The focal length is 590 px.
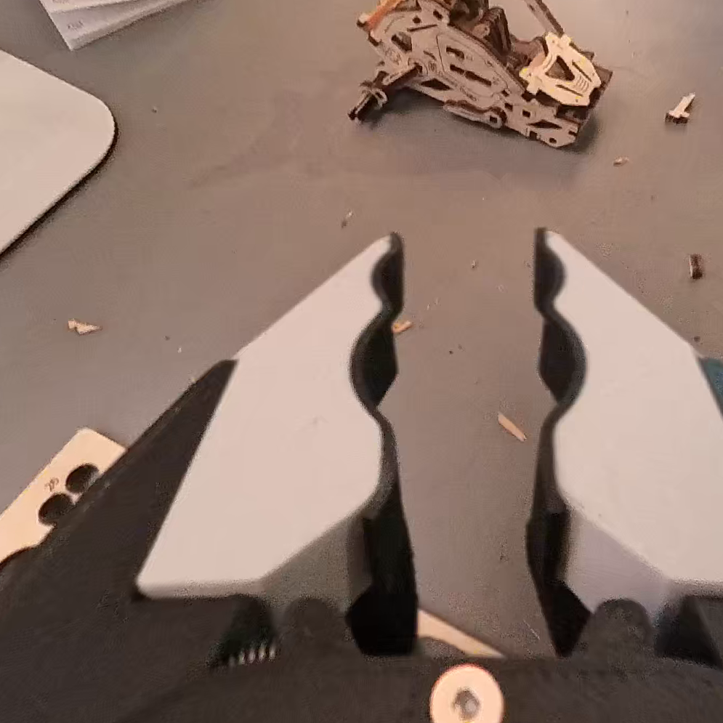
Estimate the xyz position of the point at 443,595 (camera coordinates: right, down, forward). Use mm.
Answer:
(27, 68, 179)

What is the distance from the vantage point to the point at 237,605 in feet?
0.22

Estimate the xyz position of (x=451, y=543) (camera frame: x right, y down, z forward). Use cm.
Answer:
(3.0, 5.5, 18.4)

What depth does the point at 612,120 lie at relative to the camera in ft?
0.76

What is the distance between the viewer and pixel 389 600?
0.592 ft

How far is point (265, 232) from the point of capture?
242 mm

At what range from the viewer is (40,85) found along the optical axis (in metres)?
0.29

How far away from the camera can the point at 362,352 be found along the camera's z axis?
0.10 m

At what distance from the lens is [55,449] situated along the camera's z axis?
8.83 inches

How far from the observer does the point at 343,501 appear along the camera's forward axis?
7.5cm

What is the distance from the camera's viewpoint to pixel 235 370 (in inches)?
3.82
